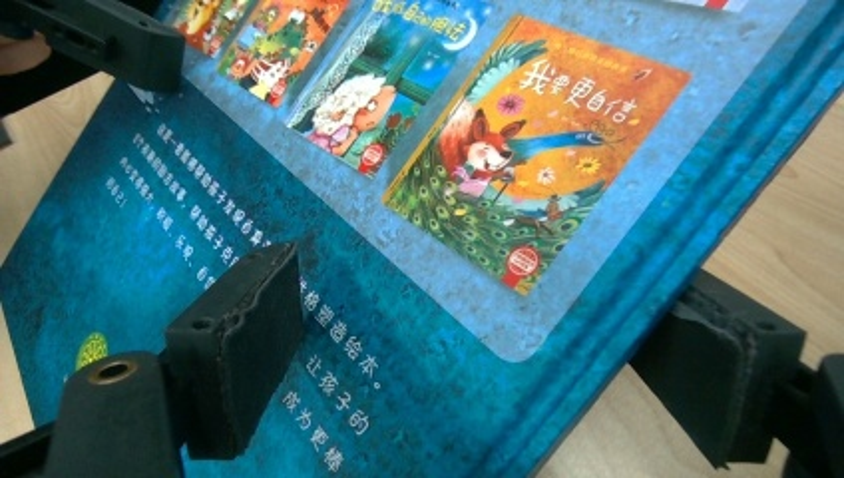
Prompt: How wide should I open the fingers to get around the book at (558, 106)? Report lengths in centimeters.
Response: 4.3 centimeters

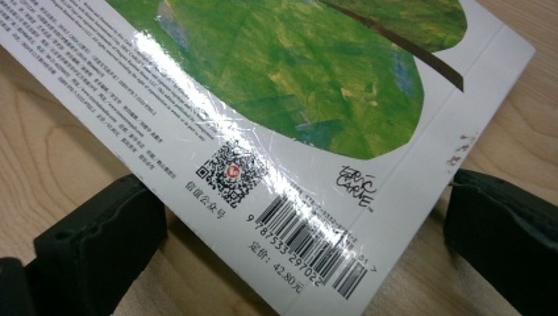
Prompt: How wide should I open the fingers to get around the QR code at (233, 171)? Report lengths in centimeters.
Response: 1.4 centimeters

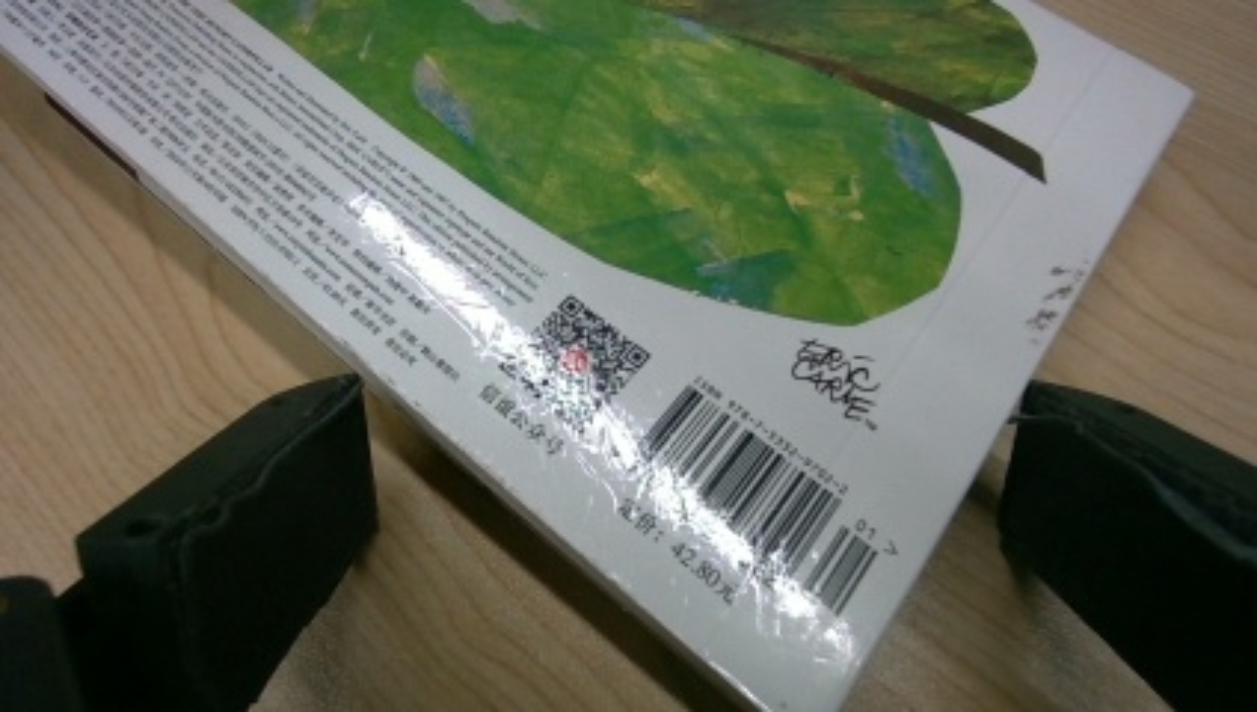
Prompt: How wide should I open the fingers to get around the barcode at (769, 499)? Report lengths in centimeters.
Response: 1.1 centimeters

